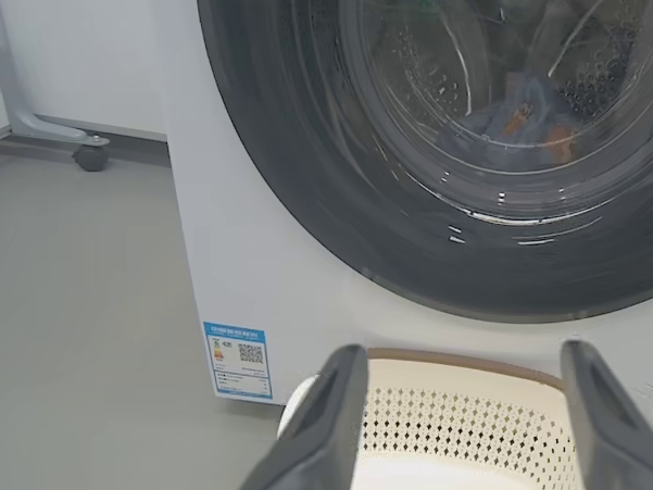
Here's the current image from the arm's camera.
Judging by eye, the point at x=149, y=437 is 61 centimetres from the camera.
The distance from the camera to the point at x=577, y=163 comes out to 42 centimetres.
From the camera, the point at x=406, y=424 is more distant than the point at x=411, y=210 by 11 centimetres.
